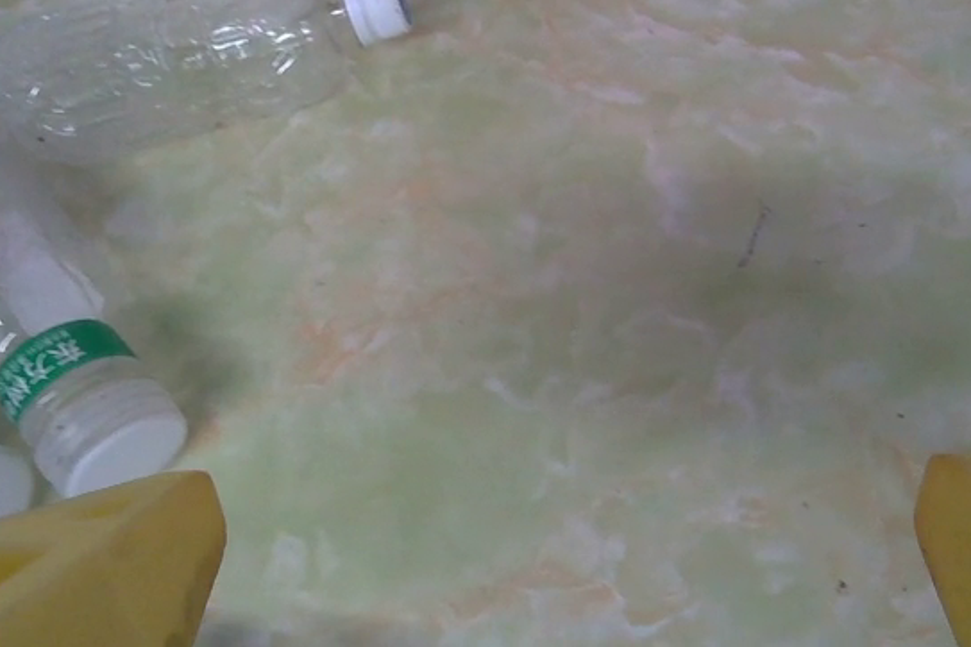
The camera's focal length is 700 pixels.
To tow the white-capped bottle at pixel (256, 36) toward the nearer side edge of the picture, do you pull it left?
Answer: yes
To slide the white-capped bottle at pixel (256, 36) to the nearest side edge of the photo, which way should it move, right or left?
Answer: left
